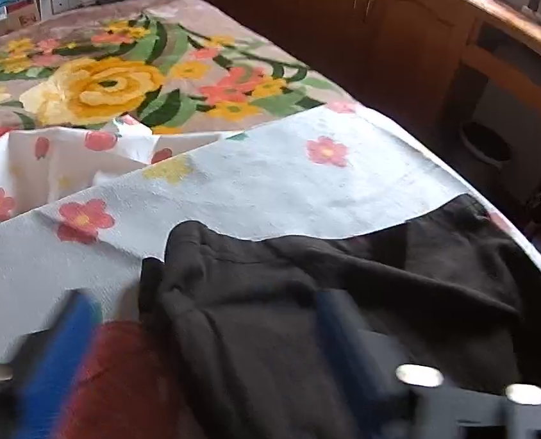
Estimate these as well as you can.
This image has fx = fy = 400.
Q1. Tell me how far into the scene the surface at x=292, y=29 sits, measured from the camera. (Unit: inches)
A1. About 57 in

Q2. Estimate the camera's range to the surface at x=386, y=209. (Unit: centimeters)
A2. About 25 cm

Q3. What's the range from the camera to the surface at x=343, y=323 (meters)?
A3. About 0.10 m

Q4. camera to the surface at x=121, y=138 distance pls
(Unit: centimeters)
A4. About 50 cm

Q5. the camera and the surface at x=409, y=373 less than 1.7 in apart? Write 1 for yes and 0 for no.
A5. 0

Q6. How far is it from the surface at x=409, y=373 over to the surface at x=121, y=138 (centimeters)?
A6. About 50 cm

